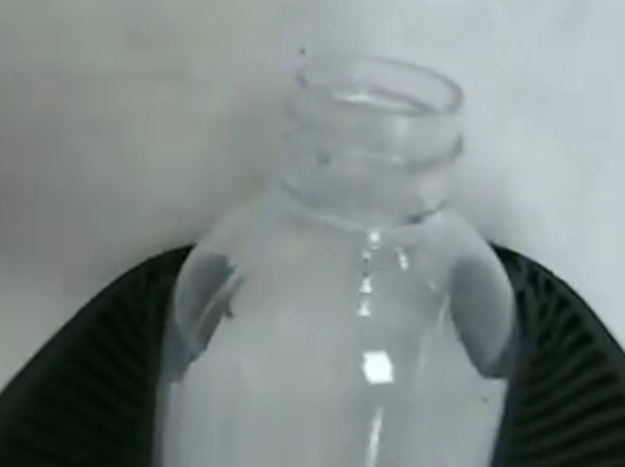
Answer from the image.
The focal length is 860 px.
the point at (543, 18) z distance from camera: 12.6 cm
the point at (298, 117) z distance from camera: 12.9 cm
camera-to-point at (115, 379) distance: 10.8 cm
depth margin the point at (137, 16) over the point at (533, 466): 3.5 cm
